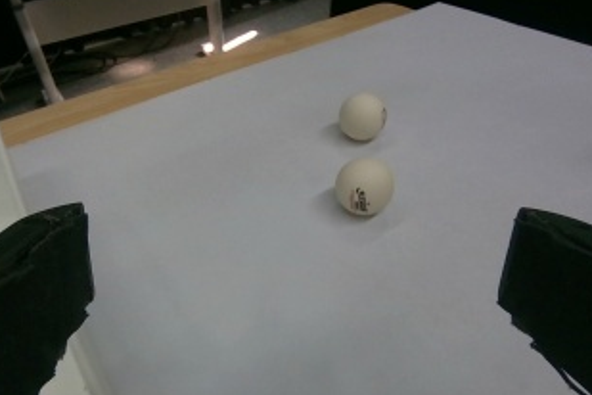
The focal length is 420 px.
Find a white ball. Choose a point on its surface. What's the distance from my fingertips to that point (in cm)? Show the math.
Where the fingertips would meet: pixel (292, 233), depth ≈ 11.4 cm
White ball: pixel (364, 181), depth ≈ 27.6 cm
Forward = object depth - fingertip depth = 27.6 - 11.4 = 16.2 cm
Right of the fingertips ≈ 6.2 cm
Down from the fingertips ≈ -2.4 cm
Total distance = √(forward² + right² + down²) = √(16.2² + 6.2² + (-2.4)²) = 17.5 cm
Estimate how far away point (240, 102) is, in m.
0.42
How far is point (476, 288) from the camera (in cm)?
25.1
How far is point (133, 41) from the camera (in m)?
2.24
